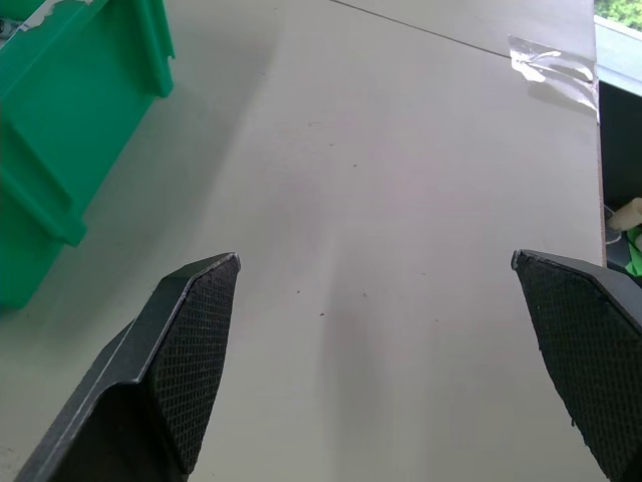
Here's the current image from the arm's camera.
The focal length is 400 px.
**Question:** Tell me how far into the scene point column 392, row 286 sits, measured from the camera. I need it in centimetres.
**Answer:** 16.9

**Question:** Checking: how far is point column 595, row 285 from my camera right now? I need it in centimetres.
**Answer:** 7.1

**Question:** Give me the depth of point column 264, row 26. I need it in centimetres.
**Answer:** 23.7

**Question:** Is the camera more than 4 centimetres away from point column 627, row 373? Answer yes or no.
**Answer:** yes

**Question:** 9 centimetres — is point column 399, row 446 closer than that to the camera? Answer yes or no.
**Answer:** no

